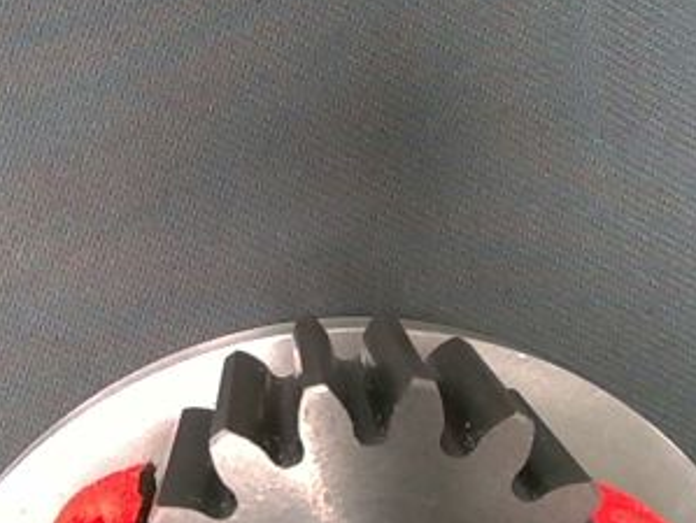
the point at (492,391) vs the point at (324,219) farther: The point at (324,219).
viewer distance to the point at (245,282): 5.3 in.
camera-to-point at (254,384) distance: 3.4 in.
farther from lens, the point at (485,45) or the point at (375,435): The point at (485,45).
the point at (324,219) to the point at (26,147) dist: 1.7 in.
